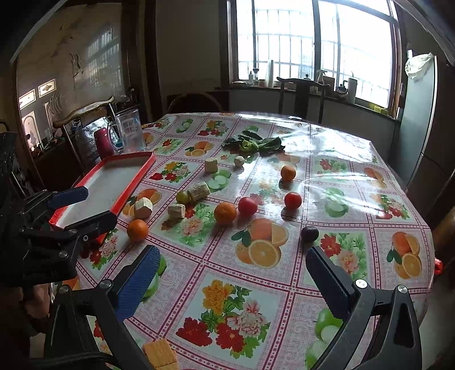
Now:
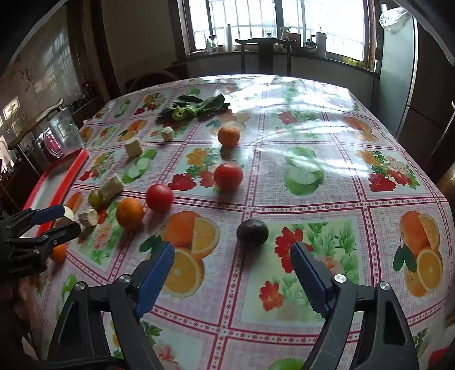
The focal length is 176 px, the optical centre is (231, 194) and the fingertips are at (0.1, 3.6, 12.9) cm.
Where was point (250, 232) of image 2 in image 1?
[310, 232]
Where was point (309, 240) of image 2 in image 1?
[339, 241]
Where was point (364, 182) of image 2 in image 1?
[372, 213]
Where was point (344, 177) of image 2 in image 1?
[360, 209]
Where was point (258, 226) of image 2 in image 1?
[315, 230]
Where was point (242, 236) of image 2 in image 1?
[304, 235]
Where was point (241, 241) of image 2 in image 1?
[302, 238]
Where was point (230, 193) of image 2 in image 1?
[291, 211]
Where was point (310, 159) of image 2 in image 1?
[340, 196]
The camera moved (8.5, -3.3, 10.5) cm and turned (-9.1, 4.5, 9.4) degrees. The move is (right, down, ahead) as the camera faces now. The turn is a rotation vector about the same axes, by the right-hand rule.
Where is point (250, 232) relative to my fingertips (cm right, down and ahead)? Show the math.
Match in image 1: (310, 232)
Lens distortion: too large to triangulate
Depth ≈ 14.5 cm
Right of the camera = (x - centre x) * depth / focal length = (250 - 231) * 14.5 / 176 = 1.6 cm
Down from the camera = (y - centre y) * depth / focal length = (232 - 194) * 14.5 / 176 = 3.1 cm
Offset = (right, down, depth) - fingertips = (1.6, 3.1, 14.5) - (0.1, 3.6, 12.9) = (1.5, -0.5, 1.6) cm
Would the fingertips close on that exact spot? no
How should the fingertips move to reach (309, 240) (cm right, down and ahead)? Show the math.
Match in image 1: (339, 241)
Lens distortion: too large to triangulate
Depth ≈ 14.5 cm
Right of the camera ≈ 7.1 cm
Down from the camera ≈ 4.1 cm
Offset = (right, down, depth) - fingertips = (7.1, 4.1, 14.5) - (0.1, 3.6, 12.9) = (7.0, 0.5, 1.6) cm
Would the fingertips close on that exact spot? no
